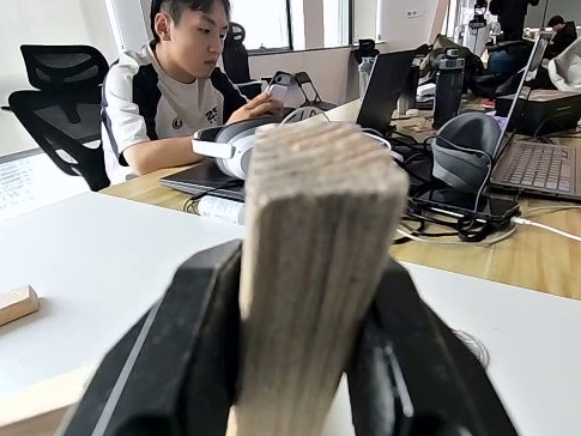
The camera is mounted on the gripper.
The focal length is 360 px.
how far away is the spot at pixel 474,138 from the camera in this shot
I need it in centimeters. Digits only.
68.0
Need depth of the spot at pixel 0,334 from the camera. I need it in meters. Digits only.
0.372
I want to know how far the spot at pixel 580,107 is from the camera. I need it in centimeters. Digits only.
100.5
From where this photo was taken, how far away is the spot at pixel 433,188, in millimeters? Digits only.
631
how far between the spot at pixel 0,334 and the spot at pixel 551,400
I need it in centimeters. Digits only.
50.1
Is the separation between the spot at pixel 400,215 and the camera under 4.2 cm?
no
